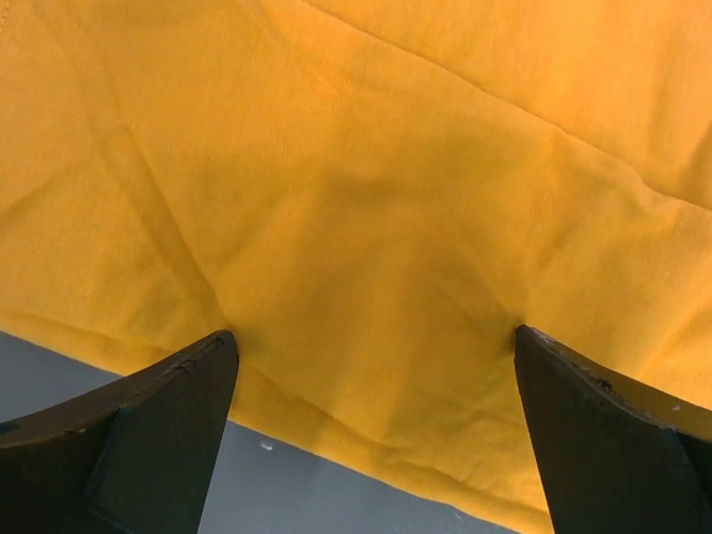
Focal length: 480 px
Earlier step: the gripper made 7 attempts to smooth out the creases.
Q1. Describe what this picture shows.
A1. A creased orange-yellow cloth lies on a grey surface, with two dark gripper fingers reaching in at the lower corners.

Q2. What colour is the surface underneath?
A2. Grey

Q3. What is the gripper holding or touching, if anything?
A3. A piece of fabric

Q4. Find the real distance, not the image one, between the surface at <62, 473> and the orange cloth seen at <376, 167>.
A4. 0.110 m.

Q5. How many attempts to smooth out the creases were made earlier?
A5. The gripper made 7 attempts to smooth out the creases.

